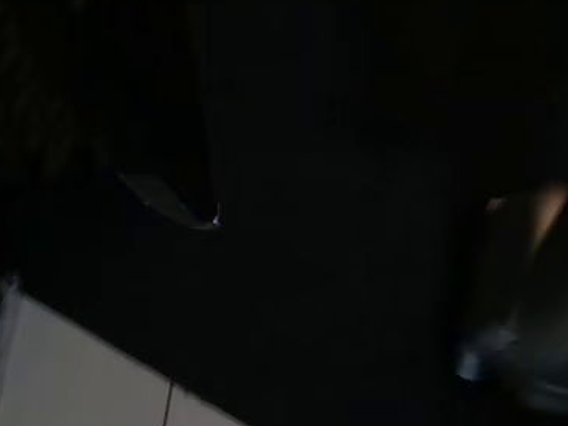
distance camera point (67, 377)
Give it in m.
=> around 0.622 metres
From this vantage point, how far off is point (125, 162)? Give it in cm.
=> around 8.7 centimetres
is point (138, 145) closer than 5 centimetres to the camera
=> no
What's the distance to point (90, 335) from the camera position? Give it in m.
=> around 0.632 metres
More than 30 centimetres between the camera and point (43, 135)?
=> yes
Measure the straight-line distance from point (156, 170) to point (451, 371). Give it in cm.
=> around 54.0 centimetres
